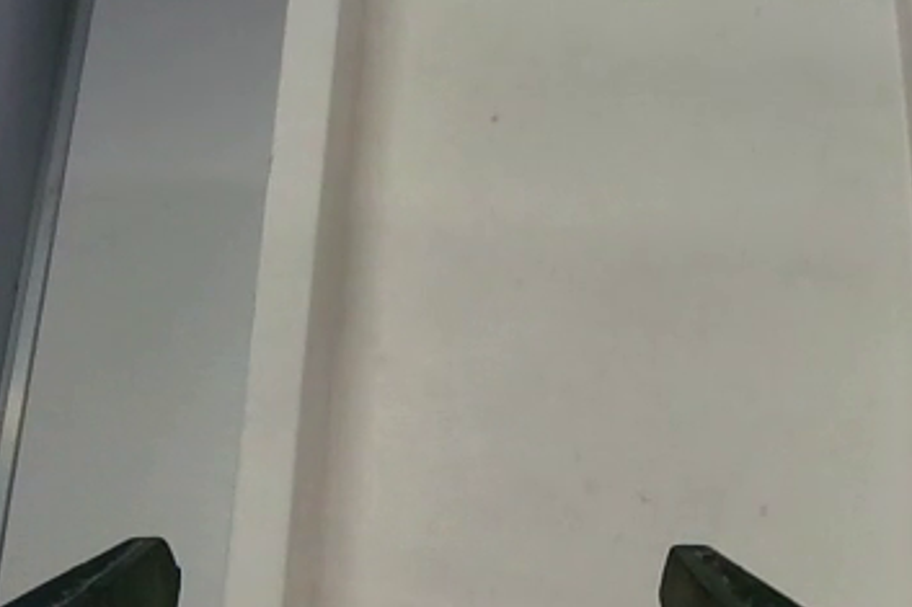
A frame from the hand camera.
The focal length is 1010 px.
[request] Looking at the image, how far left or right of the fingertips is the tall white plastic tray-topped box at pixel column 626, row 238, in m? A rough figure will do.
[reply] right: 0.05 meters
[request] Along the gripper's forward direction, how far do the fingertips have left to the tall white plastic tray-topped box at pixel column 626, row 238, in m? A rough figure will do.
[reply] around 0.15 meters
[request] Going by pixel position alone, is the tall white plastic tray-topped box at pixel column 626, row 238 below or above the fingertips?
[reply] above
